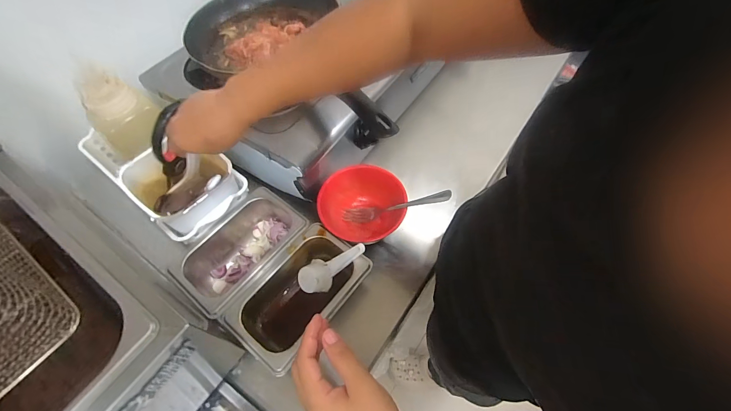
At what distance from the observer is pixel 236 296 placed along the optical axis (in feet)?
1.385

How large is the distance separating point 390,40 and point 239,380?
431 mm

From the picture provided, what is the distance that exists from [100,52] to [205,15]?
81.4 cm

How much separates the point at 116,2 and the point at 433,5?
129.7 cm

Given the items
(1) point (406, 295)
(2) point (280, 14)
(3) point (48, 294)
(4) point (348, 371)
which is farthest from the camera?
(1) point (406, 295)

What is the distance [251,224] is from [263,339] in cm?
17.3

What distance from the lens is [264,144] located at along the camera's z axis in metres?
0.464

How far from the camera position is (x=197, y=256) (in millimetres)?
484

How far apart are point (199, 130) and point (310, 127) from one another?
0.519 feet

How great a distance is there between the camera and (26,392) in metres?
0.345

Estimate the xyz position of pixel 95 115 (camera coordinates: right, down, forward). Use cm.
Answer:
(-34.4, -11.4, 42.7)

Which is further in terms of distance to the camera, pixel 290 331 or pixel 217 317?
pixel 290 331

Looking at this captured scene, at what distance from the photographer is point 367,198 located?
53.3 centimetres

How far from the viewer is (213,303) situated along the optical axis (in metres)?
0.419

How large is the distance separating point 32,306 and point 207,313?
159 millimetres

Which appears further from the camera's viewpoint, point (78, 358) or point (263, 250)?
point (263, 250)

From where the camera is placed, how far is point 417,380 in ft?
3.480

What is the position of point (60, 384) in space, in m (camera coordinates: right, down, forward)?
(-0.325, 0.191, 0.358)

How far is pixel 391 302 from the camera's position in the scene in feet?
2.567

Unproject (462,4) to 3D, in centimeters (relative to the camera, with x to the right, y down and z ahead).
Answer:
(7.7, -16.1, 26.9)

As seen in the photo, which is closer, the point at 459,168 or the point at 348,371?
the point at 348,371

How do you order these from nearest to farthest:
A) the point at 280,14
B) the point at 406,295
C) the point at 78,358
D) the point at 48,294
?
the point at 48,294, the point at 78,358, the point at 280,14, the point at 406,295

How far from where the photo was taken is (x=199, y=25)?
0.554 meters
